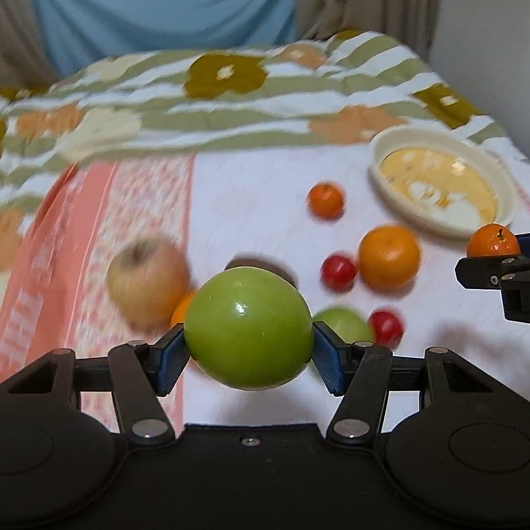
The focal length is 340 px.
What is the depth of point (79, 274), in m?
0.32
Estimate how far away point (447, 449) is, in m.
0.05
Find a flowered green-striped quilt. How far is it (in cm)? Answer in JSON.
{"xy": [3, 146], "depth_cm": 78.3}
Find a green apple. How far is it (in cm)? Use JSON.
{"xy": [248, 326], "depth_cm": 11.8}
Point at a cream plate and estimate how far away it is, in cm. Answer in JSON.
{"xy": [436, 179], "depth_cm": 37.8}
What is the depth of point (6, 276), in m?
0.56
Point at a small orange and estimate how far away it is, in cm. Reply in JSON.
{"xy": [388, 249], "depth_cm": 27.1}
